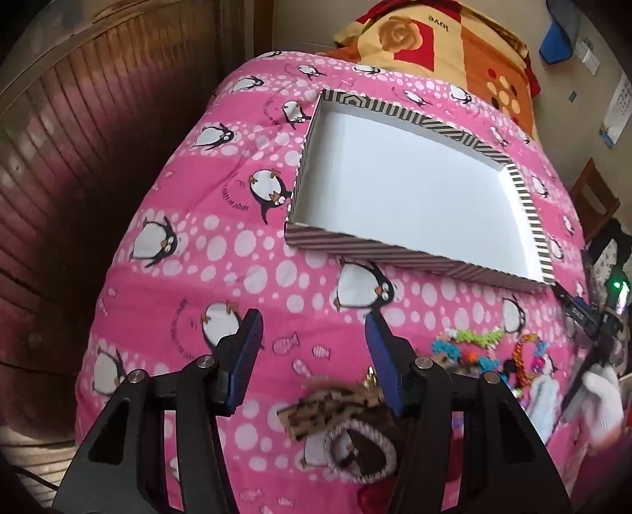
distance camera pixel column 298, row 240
19.2 centimetres

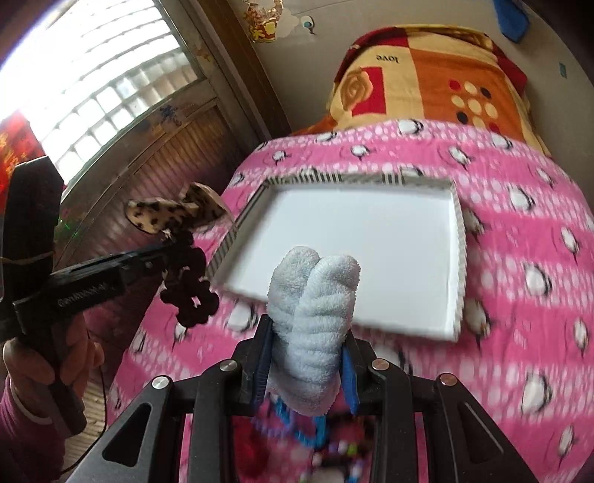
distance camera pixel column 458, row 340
18.5 centimetres

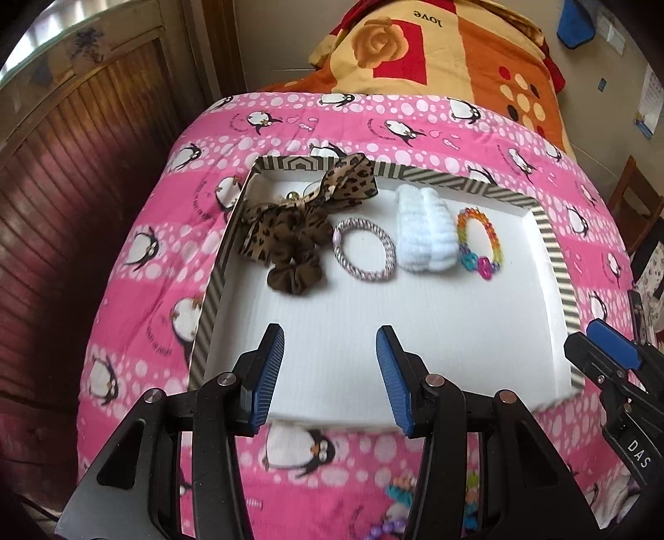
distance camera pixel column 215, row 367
16.7 centimetres

